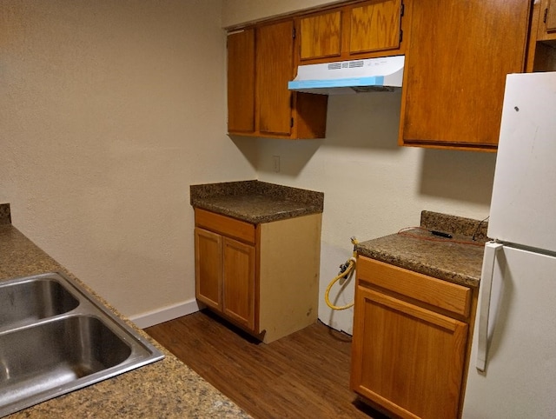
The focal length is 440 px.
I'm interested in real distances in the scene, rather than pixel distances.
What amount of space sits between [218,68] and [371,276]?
6.52 feet

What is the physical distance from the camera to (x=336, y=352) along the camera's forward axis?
2.84 metres

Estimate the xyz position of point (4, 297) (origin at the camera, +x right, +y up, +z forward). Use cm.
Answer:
(-93, -30, 149)

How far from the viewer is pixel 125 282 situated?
2986mm

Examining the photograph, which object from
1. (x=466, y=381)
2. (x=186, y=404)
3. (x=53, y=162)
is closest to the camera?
(x=186, y=404)

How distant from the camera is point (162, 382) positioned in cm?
97

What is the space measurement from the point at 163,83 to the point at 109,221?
989 millimetres

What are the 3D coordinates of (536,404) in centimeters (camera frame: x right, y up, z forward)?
(91, -69, 154)

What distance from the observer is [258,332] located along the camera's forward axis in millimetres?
2879

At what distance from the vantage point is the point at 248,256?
284cm

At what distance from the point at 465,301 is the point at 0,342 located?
5.23 ft

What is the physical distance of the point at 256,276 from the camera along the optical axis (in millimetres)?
2803

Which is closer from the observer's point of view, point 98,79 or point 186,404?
point 186,404

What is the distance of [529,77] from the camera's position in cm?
142

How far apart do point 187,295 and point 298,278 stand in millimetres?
901

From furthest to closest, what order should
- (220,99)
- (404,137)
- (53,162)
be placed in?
(220,99) → (53,162) → (404,137)

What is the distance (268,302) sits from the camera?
2.89 meters

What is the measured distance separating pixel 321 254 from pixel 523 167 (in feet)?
5.94

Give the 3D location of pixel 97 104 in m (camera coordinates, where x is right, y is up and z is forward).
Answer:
(-1.11, 0.64, 2.69)

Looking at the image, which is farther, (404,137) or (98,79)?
(98,79)

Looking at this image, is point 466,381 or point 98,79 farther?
point 98,79

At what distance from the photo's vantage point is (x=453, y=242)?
2180 mm

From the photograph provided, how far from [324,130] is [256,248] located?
0.92 metres
